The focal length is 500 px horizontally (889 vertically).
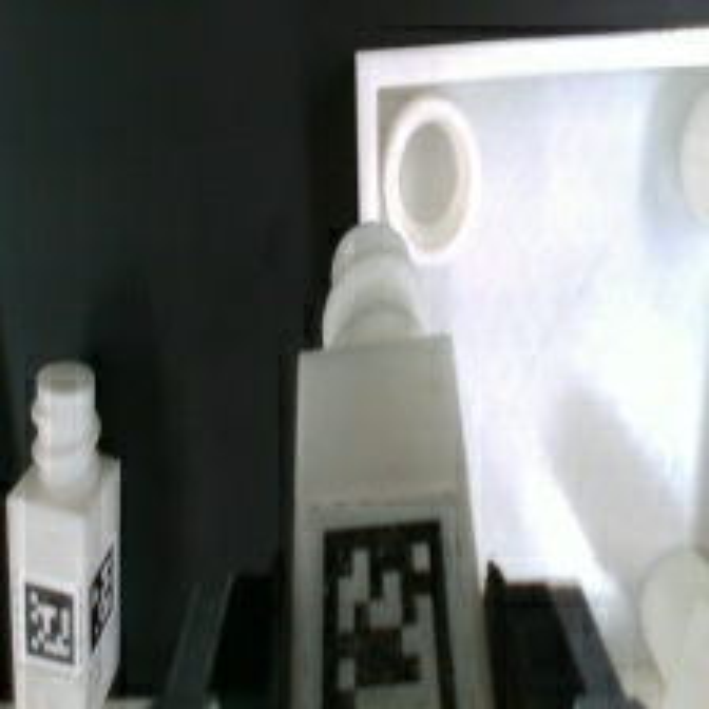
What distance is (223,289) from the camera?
20.7 cm

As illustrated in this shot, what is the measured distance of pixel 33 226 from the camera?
0.668ft

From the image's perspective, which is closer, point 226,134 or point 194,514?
point 226,134

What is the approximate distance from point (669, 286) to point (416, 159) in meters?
0.107

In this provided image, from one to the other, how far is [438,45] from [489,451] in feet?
0.317

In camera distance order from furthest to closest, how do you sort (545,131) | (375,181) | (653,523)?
(653,523)
(545,131)
(375,181)

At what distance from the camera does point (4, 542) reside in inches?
8.69

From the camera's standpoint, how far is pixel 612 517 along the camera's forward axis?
8.67 inches

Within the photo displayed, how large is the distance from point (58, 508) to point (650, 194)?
0.784 feet

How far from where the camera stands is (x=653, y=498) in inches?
8.59

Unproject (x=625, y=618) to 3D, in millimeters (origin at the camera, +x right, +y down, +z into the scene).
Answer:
(121, 69, 228)

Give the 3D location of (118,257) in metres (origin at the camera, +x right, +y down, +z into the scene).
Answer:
(-0.099, -0.021, 0.206)

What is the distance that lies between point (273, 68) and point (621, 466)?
0.173 metres

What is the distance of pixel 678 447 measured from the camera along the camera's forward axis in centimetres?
21.4

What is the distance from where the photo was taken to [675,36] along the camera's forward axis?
0.577 ft

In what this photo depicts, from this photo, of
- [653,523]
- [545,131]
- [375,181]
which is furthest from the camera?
[653,523]

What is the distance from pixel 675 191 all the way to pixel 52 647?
0.267m

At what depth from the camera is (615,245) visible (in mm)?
200

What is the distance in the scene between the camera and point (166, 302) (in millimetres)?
208

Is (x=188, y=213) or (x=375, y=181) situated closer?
(x=375, y=181)

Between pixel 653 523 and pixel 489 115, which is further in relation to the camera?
pixel 653 523

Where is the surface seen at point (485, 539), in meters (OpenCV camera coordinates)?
(0.056, 0.048, 0.223)

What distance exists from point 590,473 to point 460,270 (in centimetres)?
7.7
